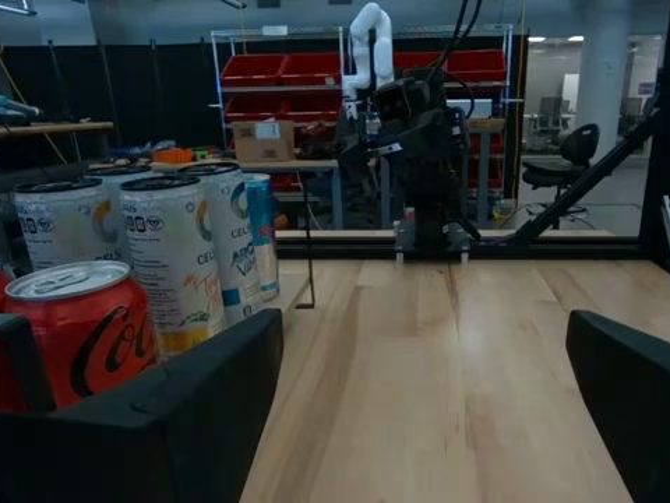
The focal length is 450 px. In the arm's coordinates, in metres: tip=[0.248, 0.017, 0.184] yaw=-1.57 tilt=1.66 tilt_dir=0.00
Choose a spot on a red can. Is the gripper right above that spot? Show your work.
Red can: pixel (80, 299)
Where the gripper would land: below the image
Offset right in the image ≈ -0.161 m
Offset up in the image ≈ 0.101 m
Image right, in the arm's axes = (cos(yaw), sin(yaw)) = (cos(-1.57), sin(-1.57)) = (0.001, -1.000)
Image up, in the arm's axes = (-sin(yaw), cos(yaw)) = (1.000, 0.001)
Move = offset right · image right + offset up · image up = -0.161 · (0.001, -1.000) + 0.101 · (1.000, 0.001) = (0.101, 0.161) m
Target = tip + move = (0.248, 0.017) + (0.101, 0.161) = (0.349, 0.178) m
Distance to move = √(0.101² + 0.161²) = 0.190 m
Lined up (within 0.02 m)? 0.190 ≥ 0.02, so no
